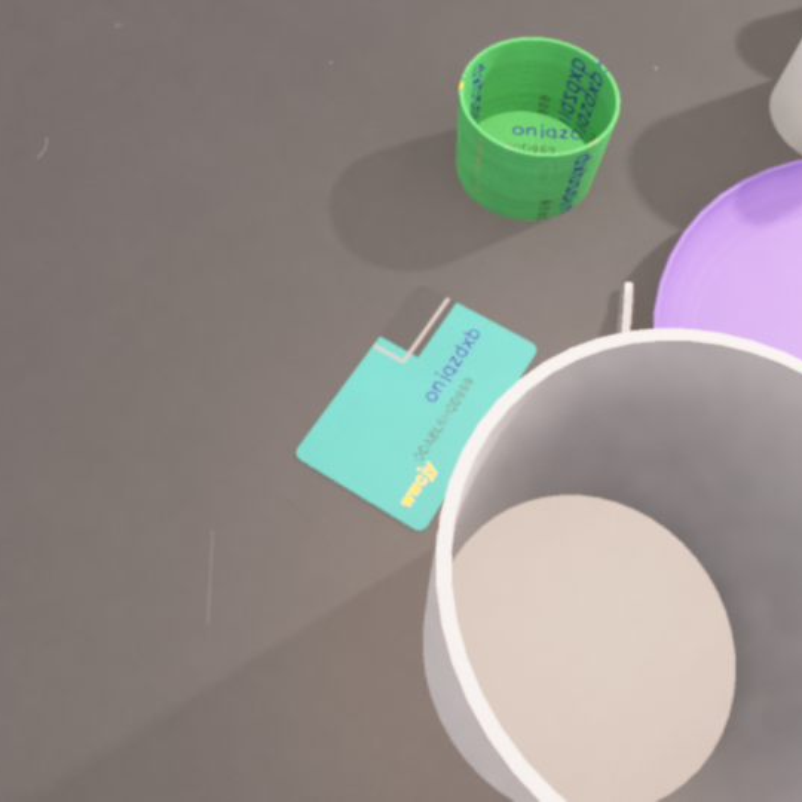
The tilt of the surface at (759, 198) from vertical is 53 degrees.
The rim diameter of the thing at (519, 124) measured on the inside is 2.4 inches.
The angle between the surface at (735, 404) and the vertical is 0 degrees.
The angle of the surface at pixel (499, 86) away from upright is 2 degrees.
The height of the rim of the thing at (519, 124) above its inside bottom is 1.4 inches.
